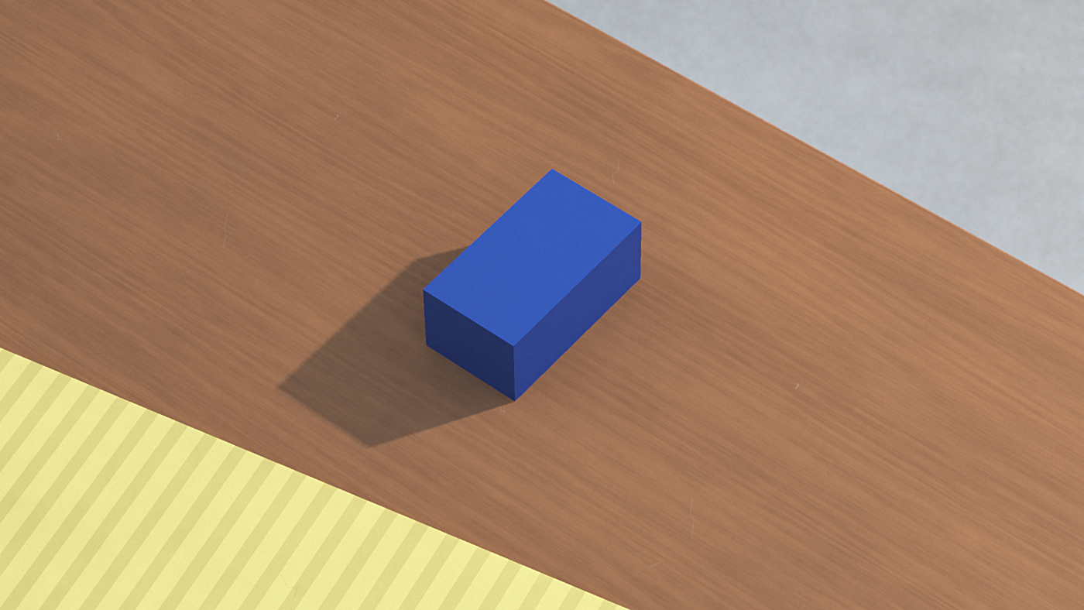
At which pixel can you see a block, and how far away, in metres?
[533, 284], 0.932 metres

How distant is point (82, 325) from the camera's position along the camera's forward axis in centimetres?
95.6

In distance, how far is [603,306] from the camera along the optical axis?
37.56 inches

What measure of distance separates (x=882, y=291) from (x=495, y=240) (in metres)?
0.12

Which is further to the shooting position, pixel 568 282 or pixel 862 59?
pixel 862 59

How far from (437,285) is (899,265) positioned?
0.14 metres

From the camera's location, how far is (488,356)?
36.64 inches

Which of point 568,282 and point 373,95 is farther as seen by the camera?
point 373,95

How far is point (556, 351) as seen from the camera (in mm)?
943

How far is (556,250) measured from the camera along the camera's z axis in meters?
0.94

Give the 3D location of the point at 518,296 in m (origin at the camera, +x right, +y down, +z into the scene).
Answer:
(-0.007, -0.002, 0.929)

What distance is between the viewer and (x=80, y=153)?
999 millimetres

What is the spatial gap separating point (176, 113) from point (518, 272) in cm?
13.8

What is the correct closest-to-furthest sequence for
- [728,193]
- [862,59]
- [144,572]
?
[144,572]
[728,193]
[862,59]

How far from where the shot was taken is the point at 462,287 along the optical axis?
93.1 cm

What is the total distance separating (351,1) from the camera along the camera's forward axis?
1.04 metres

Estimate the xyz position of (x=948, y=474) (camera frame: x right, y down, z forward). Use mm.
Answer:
(113, 47, 919)

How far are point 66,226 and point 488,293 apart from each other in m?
0.14
